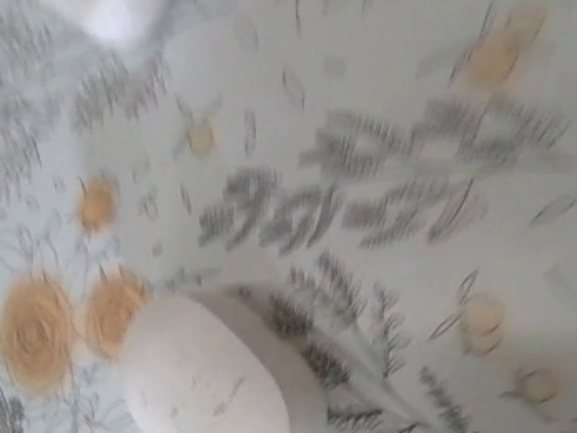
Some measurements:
Tell me whether the worktop at (463, 164) is closer to the camera than the spot at pixel (168, 199).
yes
What's the distance to the white oval case at (228, 400) from the camera position?
0.157 meters
Could you estimate how far the spot at pixel (137, 10) is from the camera?
0.202 meters
depth from camera for the spot at pixel (82, 107)
0.231 meters
how far away is the spot at pixel (373, 312) from the camera in this shot
0.165 meters
I'd like the distance from the camera to the spot at pixel (137, 253).
0.212 meters
Quick one: depth of the spot at pixel (0, 139)?
0.255 meters
How far would I have to move to get from the worktop at (463, 164) to the white oval case at (228, 400) in a straight line?
0.080 meters
